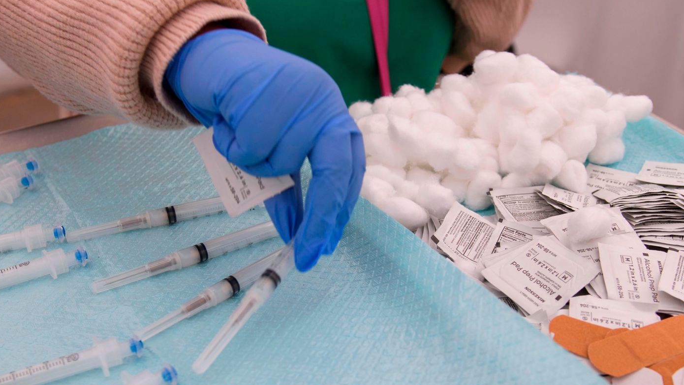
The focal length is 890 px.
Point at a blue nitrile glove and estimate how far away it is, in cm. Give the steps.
Pixel: (275, 130)
Endpoints: (205, 32), (346, 221)
Span in the image = sqrt((346 - 205)**2 + (221 - 32)**2) = 236 px
Real span ~ 11.1 cm
Depth = focal length * real span / span in the image = 890 * 11.1 / 236 = 41.9 cm
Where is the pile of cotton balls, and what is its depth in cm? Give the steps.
Pixel: (487, 137)
Endpoints: (366, 162), (648, 101)
Span in the image = sqrt((648 - 366)**2 + (162 - 101)**2) = 289 px
Real span ~ 17.4 cm
Depth = focal length * real span / span in the image = 890 * 17.4 / 289 = 53.6 cm
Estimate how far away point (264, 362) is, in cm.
40.1
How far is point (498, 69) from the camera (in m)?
0.55
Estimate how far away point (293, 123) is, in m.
0.41
